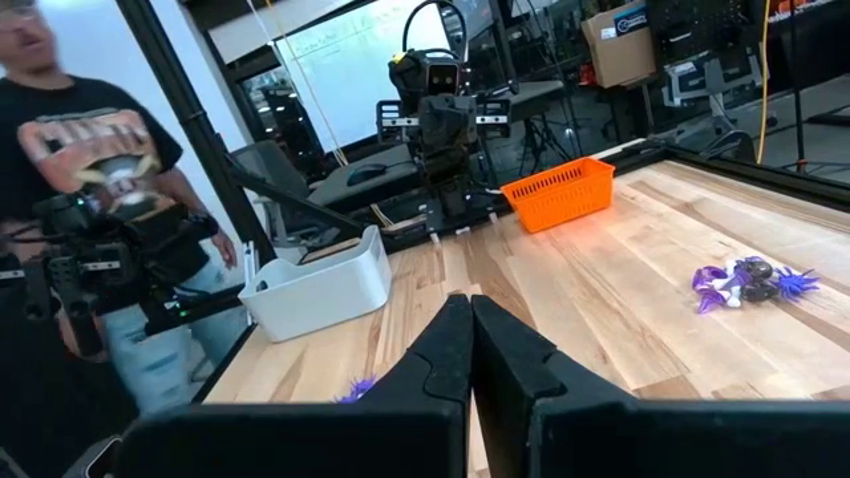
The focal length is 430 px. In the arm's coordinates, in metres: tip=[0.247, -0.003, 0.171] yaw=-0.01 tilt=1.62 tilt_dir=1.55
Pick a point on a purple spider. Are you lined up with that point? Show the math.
Purple spider: at (792, 283)
Going straight down, the gripper lands: below the picture
Offset right in the picture ≈ 0.237 m
Offset up in the picture ≈ 0.223 m
Picture right, in the arm's axes = (cos(yaw), sin(yaw)) = (cos(-0.01), sin(-0.01)) = (1.000, -0.010)
Picture up, in the arm's axes = (-sin(yaw), cos(yaw)) = (0.010, 1.000)
Move = offset right × picture right + offset up × picture up = 0.237 × (1.000, -0.010) + 0.223 × (0.010, 1.000) = (0.239, 0.221) m
Goal = tip + move = (0.247, -0.003) + (0.239, 0.221) = (0.486, 0.218) m
Length of the move = √(0.239² + 0.221²) = 0.326 m
Lined up (within 0.02 m)? 0.326 ≥ 0.02, so no
